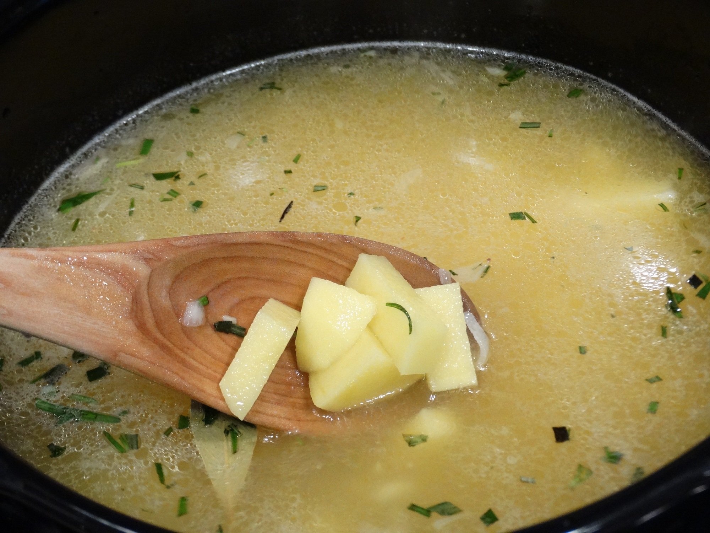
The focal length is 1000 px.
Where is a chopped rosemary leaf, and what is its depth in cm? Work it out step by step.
Location: (76, 200)
Edges: (56, 209), (105, 189)
Size in the image = sqrt((105 - 56)^2 + (209 - 189)^2) = 53 px
Actual size ≈ 1.4 cm
Depth = focal length * actual size / size in the image = 1000 * 1.4 / 53 = 26.4 cm
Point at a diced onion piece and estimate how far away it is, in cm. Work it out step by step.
Location: (478, 339)
Edges: (470, 311), (485, 366)
Size in the image = sqrt((485 - 470)^2 + (366 - 311)^2) = 57 px
Actual size ≈ 1.3 cm
Depth = focal length * actual size / size in the image = 1000 * 1.3 / 57 = 22.8 cm
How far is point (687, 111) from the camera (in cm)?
27.8
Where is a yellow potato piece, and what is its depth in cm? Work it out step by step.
Location: (257, 355)
Edges: (229, 409), (283, 304)
Size in the image = sqrt((283 - 229)^2 + (409 - 304)^2) = 118 px
Actual size ≈ 2.6 cm
Depth = focal length * actual size / size in the image = 1000 * 2.6 / 118 = 22.0 cm
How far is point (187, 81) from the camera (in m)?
0.31
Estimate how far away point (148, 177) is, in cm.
27.8
